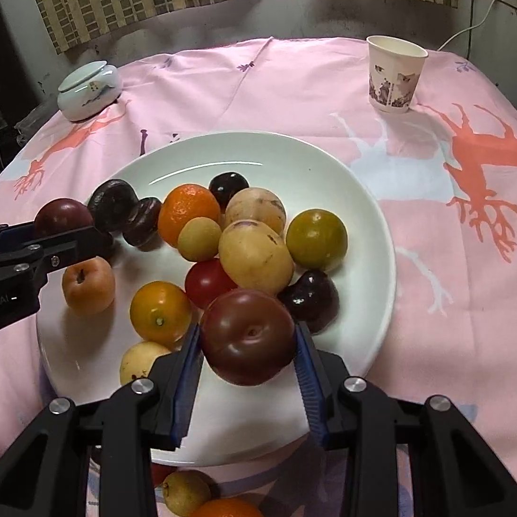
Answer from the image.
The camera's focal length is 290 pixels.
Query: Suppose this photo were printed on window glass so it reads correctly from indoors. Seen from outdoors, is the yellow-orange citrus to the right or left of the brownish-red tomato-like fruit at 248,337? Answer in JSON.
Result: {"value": "right"}
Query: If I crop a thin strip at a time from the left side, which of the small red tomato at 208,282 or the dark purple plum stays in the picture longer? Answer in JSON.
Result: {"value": "the dark purple plum"}
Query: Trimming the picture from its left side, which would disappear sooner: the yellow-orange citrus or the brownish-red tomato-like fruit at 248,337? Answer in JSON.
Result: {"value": "the yellow-orange citrus"}
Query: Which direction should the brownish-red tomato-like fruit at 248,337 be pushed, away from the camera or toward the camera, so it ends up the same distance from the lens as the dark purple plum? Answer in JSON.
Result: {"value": "away from the camera"}
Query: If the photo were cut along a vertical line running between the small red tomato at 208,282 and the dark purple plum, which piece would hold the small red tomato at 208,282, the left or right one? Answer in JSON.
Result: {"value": "left"}
